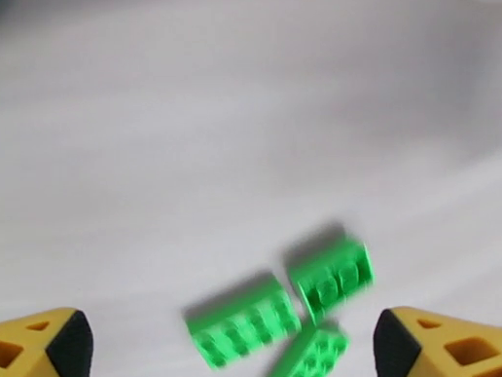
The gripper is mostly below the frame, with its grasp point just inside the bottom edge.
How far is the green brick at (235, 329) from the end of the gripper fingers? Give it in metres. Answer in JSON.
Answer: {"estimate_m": 0.142}
